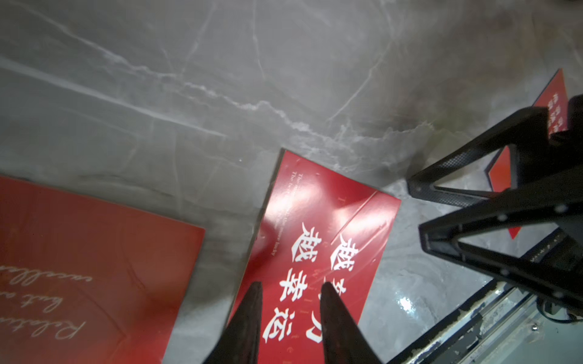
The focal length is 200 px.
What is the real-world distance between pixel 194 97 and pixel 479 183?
237 mm

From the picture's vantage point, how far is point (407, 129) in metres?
0.15

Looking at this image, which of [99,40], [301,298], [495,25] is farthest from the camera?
[495,25]

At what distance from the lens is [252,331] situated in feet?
0.24

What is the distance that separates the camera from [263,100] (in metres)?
0.11

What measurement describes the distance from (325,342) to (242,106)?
0.11 meters

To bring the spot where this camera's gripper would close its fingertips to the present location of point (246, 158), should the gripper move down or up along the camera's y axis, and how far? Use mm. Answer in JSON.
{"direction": "up", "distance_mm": 61}

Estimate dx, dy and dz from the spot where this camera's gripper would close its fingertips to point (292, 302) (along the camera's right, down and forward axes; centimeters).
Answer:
(0.1, 2.3, 3.5)

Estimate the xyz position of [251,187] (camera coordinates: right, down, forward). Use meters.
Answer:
(-0.022, 0.004, 0.113)

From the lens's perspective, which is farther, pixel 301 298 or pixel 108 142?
pixel 301 298

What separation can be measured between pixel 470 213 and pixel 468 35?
0.15 m

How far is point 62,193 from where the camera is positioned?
8.5 cm

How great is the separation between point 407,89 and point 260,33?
0.10 metres

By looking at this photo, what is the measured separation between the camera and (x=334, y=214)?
0.13 meters

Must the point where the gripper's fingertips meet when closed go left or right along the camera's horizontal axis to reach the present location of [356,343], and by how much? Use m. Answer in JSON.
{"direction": "right", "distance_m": 0.020}

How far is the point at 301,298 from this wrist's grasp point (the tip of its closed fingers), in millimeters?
43

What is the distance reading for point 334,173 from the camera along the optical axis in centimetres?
13.0

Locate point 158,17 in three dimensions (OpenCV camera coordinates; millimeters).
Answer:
(-58, -67, 90)

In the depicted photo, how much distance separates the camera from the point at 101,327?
95 mm

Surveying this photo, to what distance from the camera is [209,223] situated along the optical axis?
0.353ft

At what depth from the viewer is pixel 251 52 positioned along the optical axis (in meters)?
0.10

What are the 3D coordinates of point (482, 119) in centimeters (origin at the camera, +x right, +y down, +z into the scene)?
(16.5, -4.9, 17.5)

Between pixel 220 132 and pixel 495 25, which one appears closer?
pixel 220 132

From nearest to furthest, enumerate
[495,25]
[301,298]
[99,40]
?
[99,40] → [301,298] → [495,25]

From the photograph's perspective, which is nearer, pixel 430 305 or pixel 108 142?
pixel 108 142

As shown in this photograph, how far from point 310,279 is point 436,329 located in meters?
0.15

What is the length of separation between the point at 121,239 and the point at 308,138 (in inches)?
4.14
